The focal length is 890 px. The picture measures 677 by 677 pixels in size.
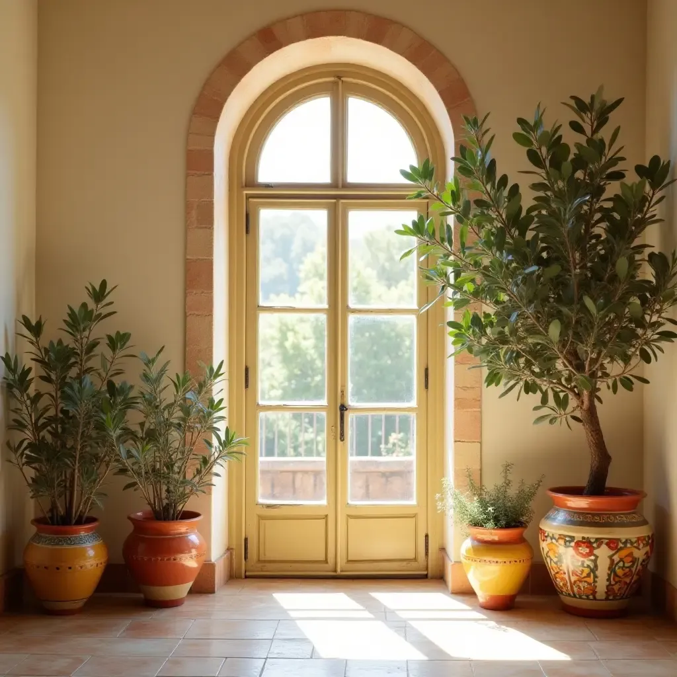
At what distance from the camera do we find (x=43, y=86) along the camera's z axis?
16.1ft

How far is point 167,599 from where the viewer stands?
446 cm

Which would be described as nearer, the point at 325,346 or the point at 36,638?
the point at 36,638

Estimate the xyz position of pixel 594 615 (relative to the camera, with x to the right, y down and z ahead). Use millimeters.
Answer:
(1224, 1325, 4281)

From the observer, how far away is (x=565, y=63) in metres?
4.81

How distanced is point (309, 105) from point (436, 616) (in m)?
2.97

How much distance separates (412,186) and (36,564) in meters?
2.90

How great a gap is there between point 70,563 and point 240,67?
8.91 feet

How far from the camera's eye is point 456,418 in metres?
4.79

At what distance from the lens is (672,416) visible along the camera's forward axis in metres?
4.31

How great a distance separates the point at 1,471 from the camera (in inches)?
176

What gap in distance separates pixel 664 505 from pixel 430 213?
2.06 metres

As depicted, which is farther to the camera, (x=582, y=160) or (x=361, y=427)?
(x=361, y=427)

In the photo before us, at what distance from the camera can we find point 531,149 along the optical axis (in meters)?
4.16

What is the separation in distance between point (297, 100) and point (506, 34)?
1260mm

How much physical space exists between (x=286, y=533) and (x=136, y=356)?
1404mm

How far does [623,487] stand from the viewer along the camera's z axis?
188 inches

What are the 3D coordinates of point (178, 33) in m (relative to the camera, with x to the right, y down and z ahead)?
(-0.87, -1.66, 4.88)

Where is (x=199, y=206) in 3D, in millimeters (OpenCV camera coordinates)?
(-749, -713, 4836)

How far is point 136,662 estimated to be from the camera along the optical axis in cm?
362
